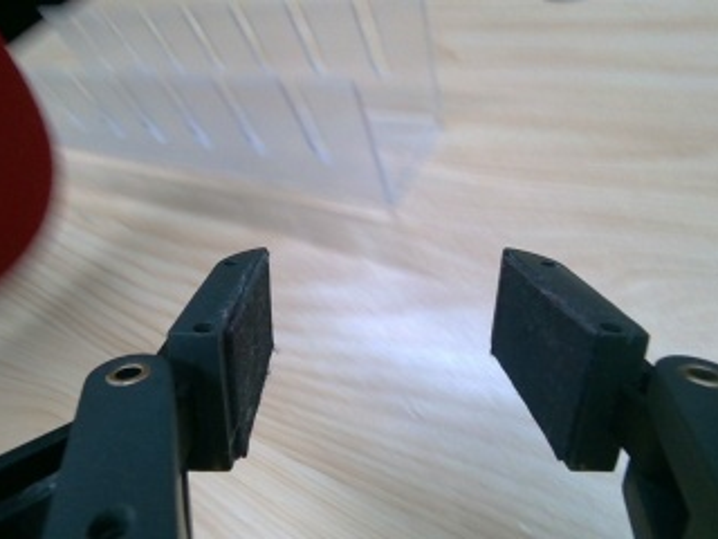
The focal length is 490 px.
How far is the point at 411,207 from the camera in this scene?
226mm

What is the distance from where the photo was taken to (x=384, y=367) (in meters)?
0.182

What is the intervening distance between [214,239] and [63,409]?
102 mm

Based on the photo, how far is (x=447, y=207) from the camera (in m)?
0.220

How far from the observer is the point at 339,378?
184 millimetres

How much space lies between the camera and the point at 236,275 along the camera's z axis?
9.3 cm

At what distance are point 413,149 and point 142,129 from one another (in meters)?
0.157

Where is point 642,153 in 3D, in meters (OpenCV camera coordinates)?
(0.121, -0.050, 0.211)

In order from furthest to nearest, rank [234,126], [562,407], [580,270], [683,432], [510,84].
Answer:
[510,84] → [234,126] → [580,270] → [562,407] → [683,432]

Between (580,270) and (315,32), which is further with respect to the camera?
(315,32)

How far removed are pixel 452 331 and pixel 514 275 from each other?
0.089 m

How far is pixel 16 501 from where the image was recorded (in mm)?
60

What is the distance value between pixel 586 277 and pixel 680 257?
0.108 feet

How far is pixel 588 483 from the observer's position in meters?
0.144

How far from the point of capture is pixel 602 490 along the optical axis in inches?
5.60

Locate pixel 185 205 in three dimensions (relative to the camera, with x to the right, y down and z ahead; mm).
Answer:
(-97, -36, 270)

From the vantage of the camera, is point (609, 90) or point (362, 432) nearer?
point (362, 432)
